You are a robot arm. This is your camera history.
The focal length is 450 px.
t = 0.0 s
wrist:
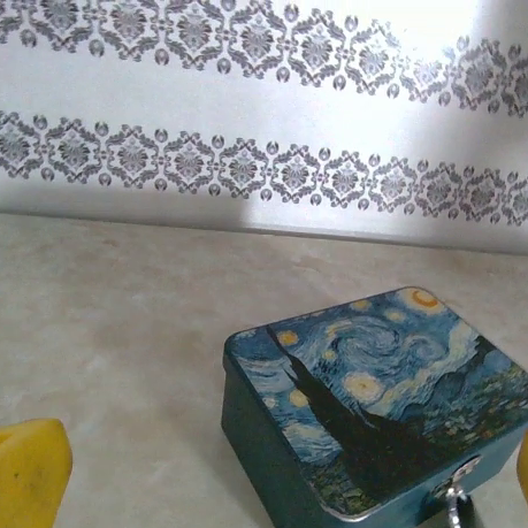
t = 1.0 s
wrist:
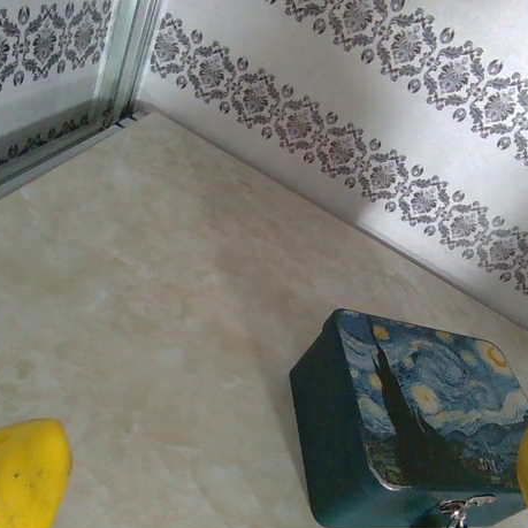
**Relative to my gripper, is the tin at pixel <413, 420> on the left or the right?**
Right

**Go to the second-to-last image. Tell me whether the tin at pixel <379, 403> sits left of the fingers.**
No

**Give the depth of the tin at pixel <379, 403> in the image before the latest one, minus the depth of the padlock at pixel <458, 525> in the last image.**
-1.6 inches

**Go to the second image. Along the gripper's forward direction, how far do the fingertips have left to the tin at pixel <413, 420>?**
Approximately 5.9 inches

